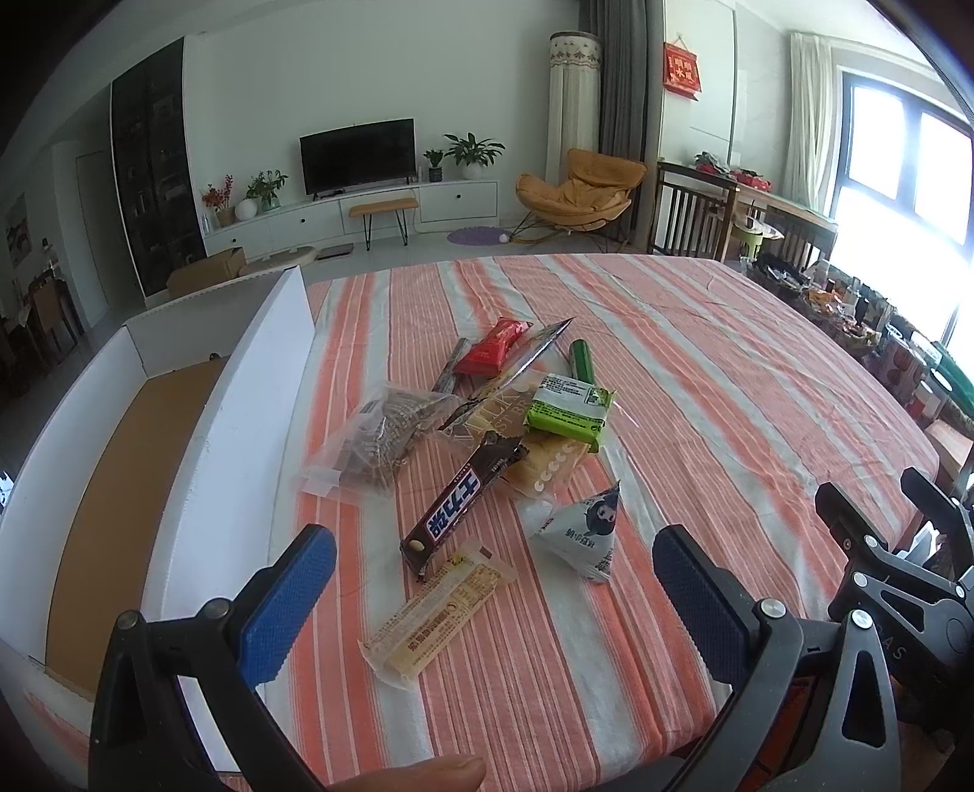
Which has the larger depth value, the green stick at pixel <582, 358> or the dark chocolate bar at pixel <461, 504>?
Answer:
The green stick is the farther one.
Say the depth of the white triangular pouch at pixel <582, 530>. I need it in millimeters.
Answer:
Roughly 204 millimeters from the viewpoint.
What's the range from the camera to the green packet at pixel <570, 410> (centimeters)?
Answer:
I'd estimate 24.6 centimeters.
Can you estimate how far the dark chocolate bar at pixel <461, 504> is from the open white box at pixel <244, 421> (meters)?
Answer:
Roughly 0.165 meters.
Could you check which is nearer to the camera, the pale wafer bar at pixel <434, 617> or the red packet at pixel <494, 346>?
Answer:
The pale wafer bar, I think.
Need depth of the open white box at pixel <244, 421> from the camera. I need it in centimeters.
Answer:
The depth is 22.3 centimeters.
